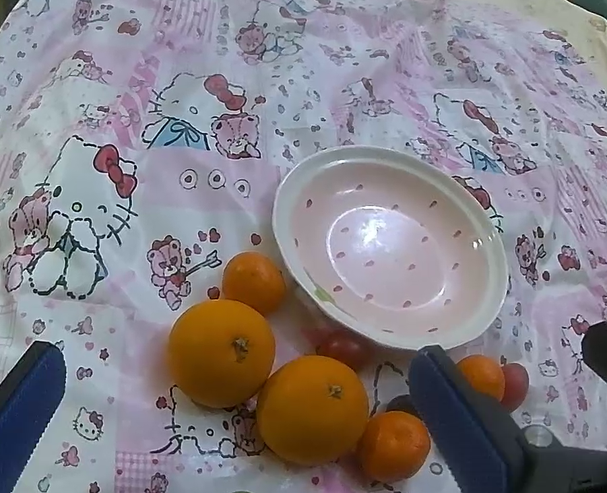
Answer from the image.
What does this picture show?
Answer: A shallow pink bowl with a white rim sits beside oranges and smaller round fruit on a pink and white cartoon-print tablecloth, with dark gripper fingers at the bottom edge.
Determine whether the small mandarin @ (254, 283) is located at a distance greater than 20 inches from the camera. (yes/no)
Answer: No
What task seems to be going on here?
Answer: Picking up fruit, perhaps to put in the bowl
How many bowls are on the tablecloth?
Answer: Just one
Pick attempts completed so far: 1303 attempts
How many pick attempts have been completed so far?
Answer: So far, 1303 pick attempts have been completed.
